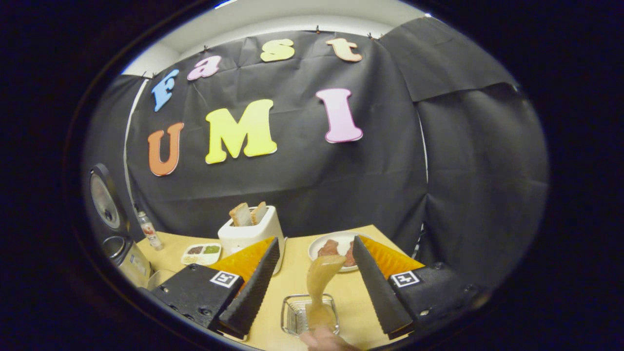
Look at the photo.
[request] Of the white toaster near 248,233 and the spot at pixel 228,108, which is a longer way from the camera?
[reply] The spot at pixel 228,108
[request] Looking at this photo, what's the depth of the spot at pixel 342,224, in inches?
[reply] Approximately 26.9in
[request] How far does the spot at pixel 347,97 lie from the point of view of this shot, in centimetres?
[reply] Approximately 64.6cm
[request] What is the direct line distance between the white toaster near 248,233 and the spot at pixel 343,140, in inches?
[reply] Approximately 21.6in
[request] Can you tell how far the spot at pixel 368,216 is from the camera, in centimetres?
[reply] Approximately 69.3cm
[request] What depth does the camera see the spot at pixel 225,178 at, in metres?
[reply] Approximately 0.622m
